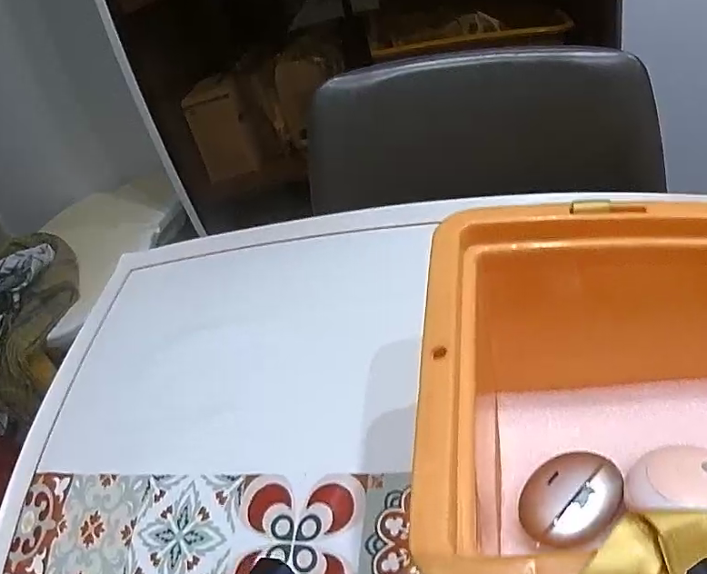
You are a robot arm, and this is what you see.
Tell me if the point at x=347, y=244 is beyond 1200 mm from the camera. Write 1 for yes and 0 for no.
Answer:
0
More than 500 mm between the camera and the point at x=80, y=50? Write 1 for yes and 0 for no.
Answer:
1
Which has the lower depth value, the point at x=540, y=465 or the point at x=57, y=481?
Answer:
The point at x=540, y=465.
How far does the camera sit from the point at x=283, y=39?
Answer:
1122 mm.
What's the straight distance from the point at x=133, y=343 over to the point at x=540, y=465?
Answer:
405 mm.
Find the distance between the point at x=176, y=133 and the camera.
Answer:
1105 mm.
